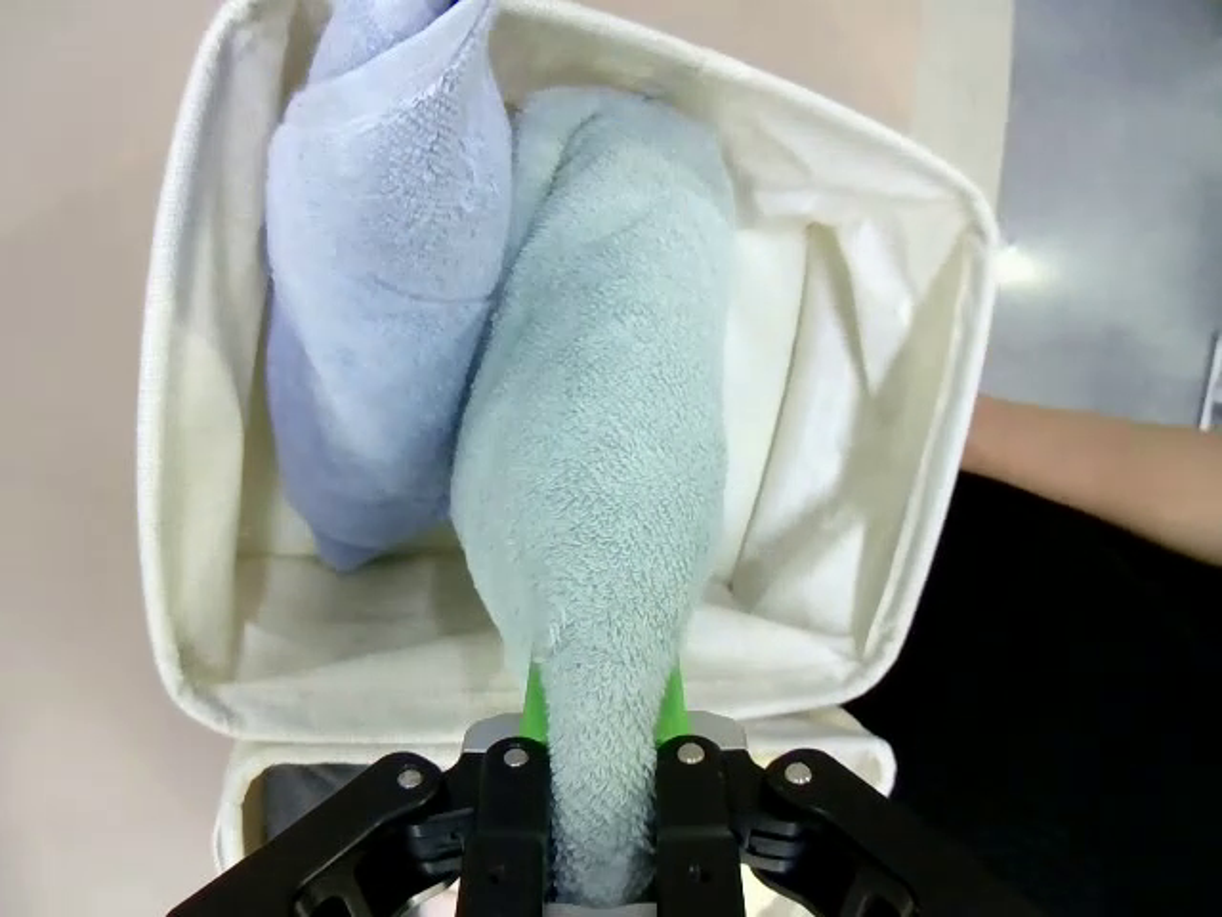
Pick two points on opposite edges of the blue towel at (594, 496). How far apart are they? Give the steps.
True size ≈ 6.7 cm
Edge pixels: (455, 477), (720, 515)
Size in pixels = √((720 − 455)² + (515 − 477)²) = 268 px
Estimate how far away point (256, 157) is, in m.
0.167
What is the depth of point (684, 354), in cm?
15.7
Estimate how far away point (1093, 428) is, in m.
0.339
